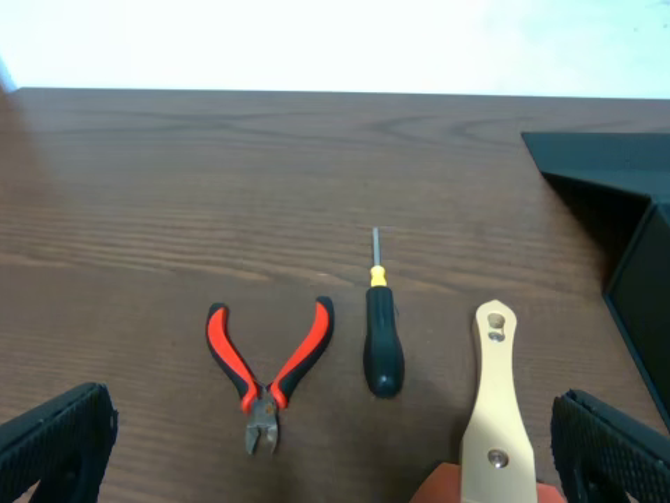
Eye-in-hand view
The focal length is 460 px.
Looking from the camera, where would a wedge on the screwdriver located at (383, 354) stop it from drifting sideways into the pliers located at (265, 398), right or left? left
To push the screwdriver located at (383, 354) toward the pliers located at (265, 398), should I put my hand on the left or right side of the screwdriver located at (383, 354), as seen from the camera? right
